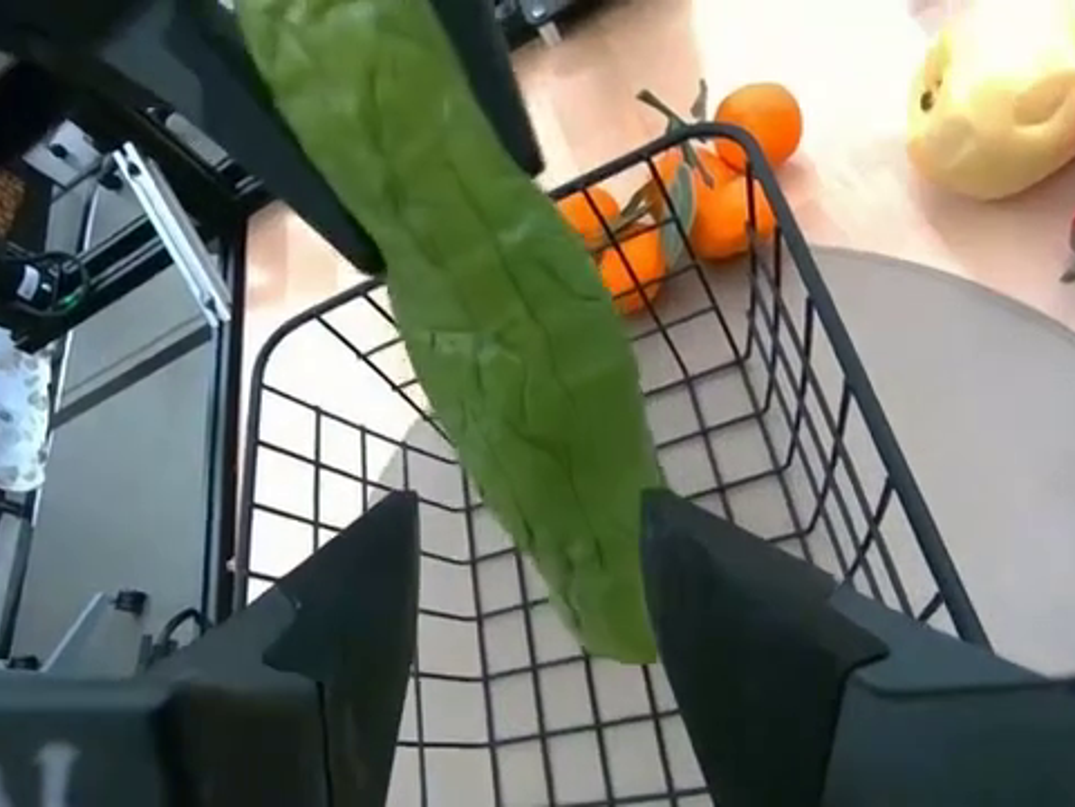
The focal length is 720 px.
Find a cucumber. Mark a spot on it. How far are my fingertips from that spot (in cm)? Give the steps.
Where the fingertips would meet: at (533, 524), depth ≈ 10.9 cm
Cucumber: at (500, 337), depth ≈ 12.4 cm
Ahead = object depth - fingertip depth = 12.4 - 10.9 = 1.5 cm
Right of the fingertips ≈ -0.4 cm
Down from the fingertips ≈ -3.0 cm
Straight-line distance = √(ahead² + right² + down²) = √(1.5² + (-0.4)² + (-3.0)²) = 3.4 cm
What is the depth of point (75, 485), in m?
2.39
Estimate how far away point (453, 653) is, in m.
0.36
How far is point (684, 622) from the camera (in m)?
0.09
